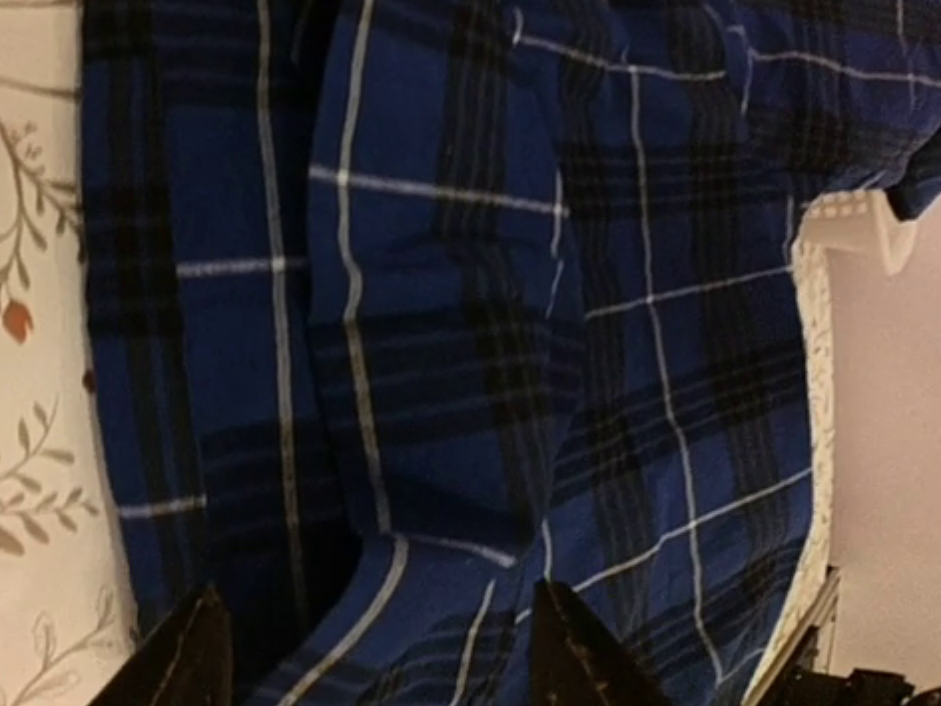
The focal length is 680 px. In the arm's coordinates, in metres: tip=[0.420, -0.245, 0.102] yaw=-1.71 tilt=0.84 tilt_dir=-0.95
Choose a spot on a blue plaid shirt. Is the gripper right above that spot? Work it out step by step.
Blue plaid shirt: at (461, 144)
Spot straight below the gripper: (165, 498)
Gap right in the image: about 0.091 m
Gap up in the image: about 0.104 m
Image right, in the arm's axes = (cos(yaw), sin(yaw)) = (cos(-1.71), sin(-1.71)) = (-0.139, -0.990)
Image up, in the arm's axes = (-sin(yaw), cos(yaw)) = (0.990, -0.139)
Move = gap right * image right + gap up * image up = 0.091 * (-0.139, -0.990) + 0.104 * (0.990, -0.139) = (0.090, -0.105) m
Target = tip + move = (0.420, -0.245) + (0.090, -0.105) = (0.510, -0.350) m
Distance to move = sqrt(0.090^2 + (-0.105)^2) = 0.138 m
Lined up (within 0.02 m)? 0.138 >= 0.02, so no
